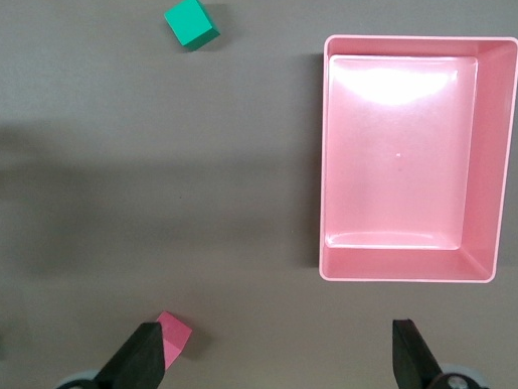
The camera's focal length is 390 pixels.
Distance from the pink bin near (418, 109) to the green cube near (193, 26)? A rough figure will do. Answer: Around 13 inches.
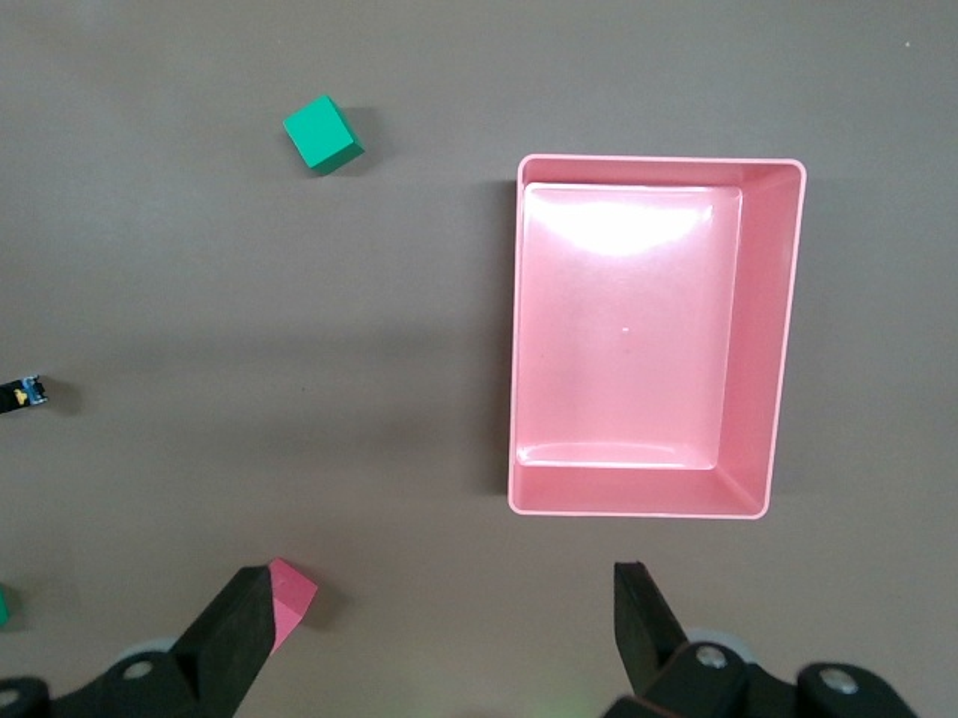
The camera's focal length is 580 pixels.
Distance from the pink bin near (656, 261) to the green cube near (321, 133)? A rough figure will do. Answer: Around 14 inches.
